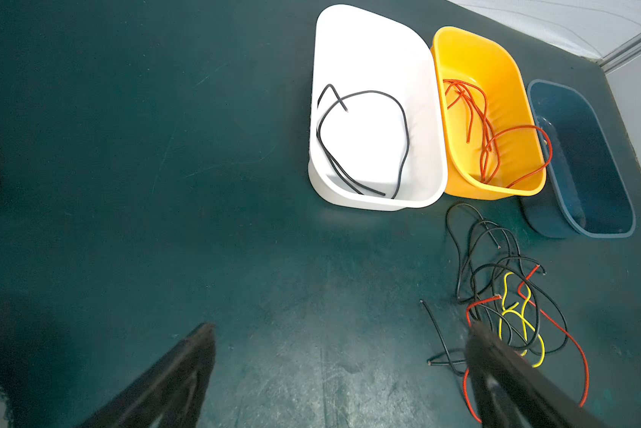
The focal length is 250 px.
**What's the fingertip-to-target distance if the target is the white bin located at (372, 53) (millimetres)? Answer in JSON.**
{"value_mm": 377}

